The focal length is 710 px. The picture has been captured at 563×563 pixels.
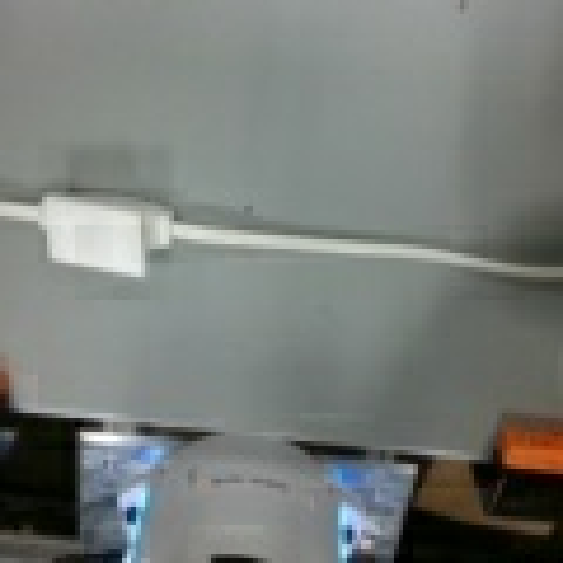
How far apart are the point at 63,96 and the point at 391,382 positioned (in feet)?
0.68

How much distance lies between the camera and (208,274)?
0.34 meters

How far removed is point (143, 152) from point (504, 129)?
0.515 feet

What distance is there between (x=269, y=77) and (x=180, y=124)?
0.143ft

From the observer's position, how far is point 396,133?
308mm

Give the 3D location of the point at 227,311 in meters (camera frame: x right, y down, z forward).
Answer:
(-0.038, 0.004, 0.352)

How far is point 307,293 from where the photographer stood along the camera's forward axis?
347 millimetres

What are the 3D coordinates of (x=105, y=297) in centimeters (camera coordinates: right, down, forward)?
(-9.7, -0.3, 34.9)

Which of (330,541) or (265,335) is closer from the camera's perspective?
(265,335)

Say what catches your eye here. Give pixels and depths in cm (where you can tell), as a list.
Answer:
- white cable (354, 251)
- white rectangular inline block (100, 232): 30.4 cm

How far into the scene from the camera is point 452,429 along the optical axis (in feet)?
1.25

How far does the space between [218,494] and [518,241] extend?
264 mm

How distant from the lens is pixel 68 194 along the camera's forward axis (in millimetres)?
316

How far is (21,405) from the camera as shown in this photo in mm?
378

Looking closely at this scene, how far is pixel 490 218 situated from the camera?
0.33 meters

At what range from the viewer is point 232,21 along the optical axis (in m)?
0.29

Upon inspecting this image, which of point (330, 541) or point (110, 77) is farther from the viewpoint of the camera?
point (330, 541)

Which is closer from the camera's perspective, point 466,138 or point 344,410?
point 466,138
